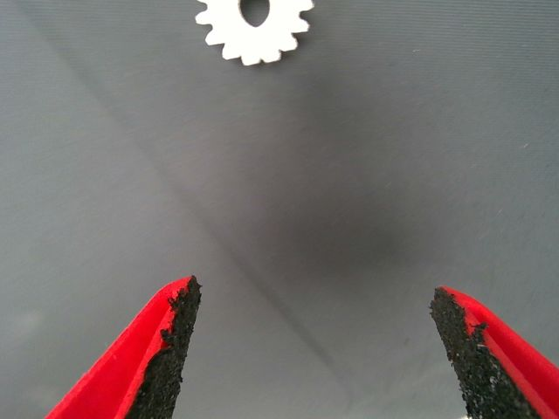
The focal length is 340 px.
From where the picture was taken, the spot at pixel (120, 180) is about 0.171 m away.
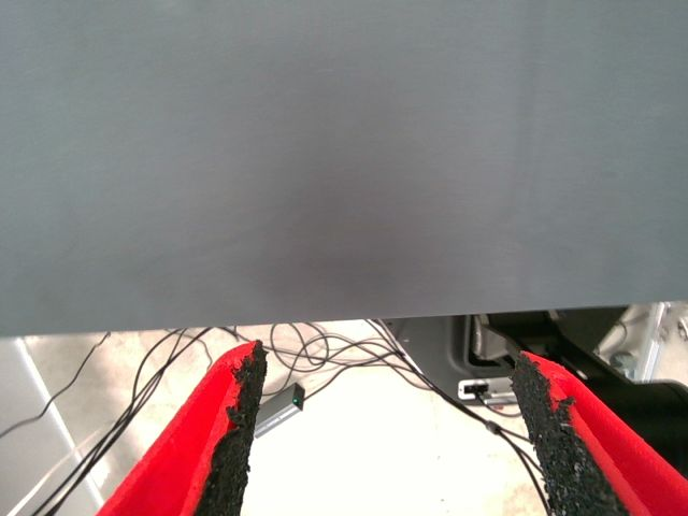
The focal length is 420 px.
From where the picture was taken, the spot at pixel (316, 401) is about 1.252 m away.
